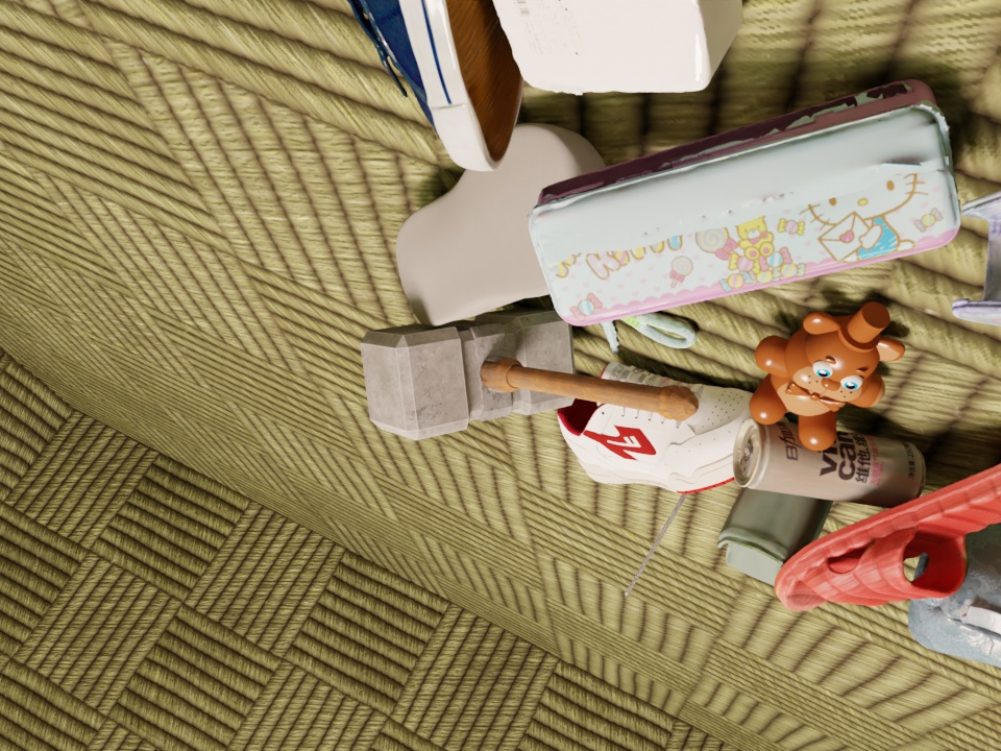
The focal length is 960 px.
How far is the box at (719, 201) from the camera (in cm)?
49.6
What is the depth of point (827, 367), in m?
0.62
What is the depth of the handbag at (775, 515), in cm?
80.3
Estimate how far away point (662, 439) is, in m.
0.79
